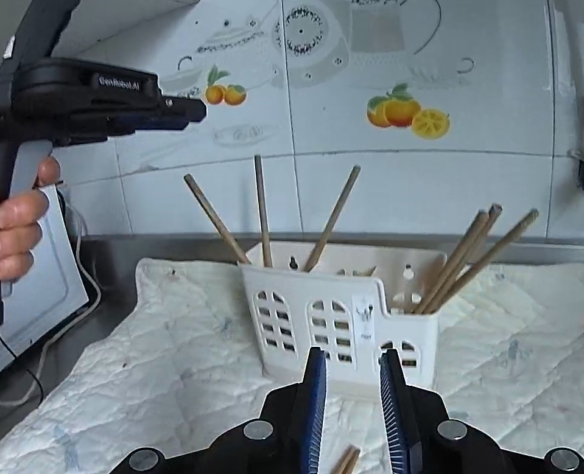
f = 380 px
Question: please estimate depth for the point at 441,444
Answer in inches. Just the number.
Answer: 2.6

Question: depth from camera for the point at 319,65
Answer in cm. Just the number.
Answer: 43.6

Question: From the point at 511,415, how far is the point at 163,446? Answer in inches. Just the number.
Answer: 13.6

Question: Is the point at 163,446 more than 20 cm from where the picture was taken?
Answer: yes

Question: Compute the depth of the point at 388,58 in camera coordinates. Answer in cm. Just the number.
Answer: 40.4

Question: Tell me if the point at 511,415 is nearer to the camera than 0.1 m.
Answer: no

